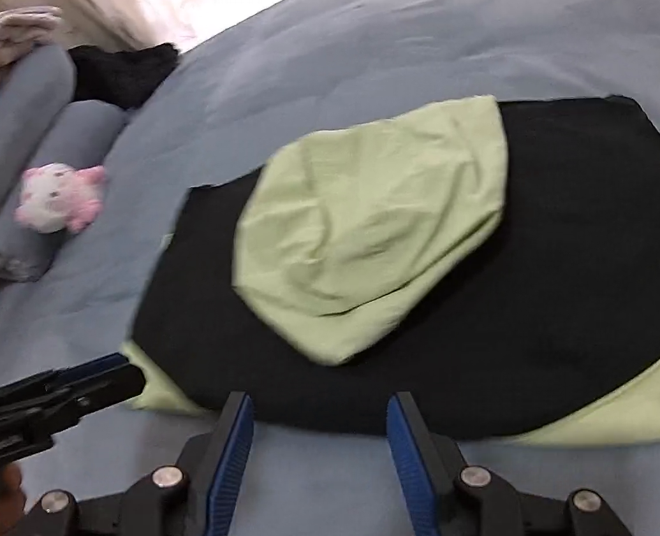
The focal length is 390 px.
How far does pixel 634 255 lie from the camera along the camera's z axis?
20.9 cm

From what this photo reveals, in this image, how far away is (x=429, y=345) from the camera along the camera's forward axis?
10.10 inches

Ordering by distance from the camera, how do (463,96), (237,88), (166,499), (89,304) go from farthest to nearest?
(237,88) → (89,304) → (463,96) → (166,499)

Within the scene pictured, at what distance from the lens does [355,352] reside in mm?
270

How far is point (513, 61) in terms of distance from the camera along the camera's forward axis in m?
0.381

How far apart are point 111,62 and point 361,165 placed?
4.031ft

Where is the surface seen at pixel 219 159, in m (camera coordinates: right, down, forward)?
(-0.170, -0.170, 0.576)

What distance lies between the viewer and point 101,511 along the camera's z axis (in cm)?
6.2

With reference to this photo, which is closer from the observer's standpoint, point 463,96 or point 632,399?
point 632,399

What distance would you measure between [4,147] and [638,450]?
1.215 meters

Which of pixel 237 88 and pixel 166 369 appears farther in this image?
pixel 237 88

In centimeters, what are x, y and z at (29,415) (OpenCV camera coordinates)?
(-15.0, 7.0, 14.2)

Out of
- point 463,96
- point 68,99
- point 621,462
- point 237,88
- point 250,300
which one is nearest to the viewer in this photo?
point 621,462

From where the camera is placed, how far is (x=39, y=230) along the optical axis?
0.716m

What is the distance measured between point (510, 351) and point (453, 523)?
185 millimetres

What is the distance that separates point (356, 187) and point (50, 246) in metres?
0.826

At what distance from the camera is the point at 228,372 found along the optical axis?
321mm

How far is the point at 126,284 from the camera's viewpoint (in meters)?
0.530

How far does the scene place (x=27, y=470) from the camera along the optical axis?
16.04 inches

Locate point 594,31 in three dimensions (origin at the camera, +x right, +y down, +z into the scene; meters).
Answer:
(0.337, -0.311, 0.346)

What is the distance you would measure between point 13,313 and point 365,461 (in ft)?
3.512

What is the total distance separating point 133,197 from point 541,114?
27.18 inches
